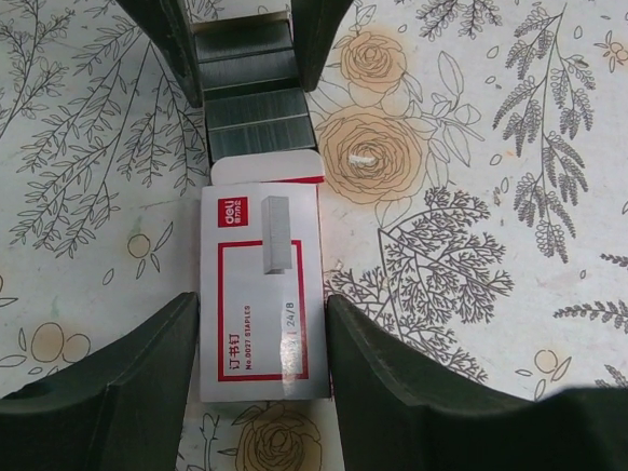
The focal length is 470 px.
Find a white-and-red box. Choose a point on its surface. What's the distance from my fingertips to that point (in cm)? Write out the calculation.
Where the fingertips would meet: pixel (262, 302), depth ≈ 14.9 cm
White-and-red box: pixel (262, 358), depth ≈ 13.4 cm
Ahead = object depth − fingertip depth = 13.4 − 14.9 = -1.5 cm
Right of the fingertips ≈ 0.0 cm
Down from the fingertips ≈ 1.4 cm
Distance = √(ahead² + right² + down²) = √((-1.5)² + 0.0² + 1.4²) = 2.1 cm
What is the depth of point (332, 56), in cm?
18.3
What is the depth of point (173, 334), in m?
0.111
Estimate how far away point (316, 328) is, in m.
0.137
